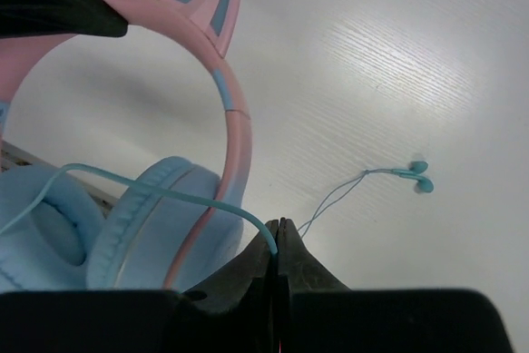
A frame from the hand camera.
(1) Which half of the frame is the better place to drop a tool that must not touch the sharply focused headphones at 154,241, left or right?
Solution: right
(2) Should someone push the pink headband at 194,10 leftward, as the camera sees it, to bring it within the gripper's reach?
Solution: no
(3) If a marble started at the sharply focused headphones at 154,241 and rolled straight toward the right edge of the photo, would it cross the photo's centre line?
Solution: yes
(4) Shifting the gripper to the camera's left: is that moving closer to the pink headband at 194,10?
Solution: yes
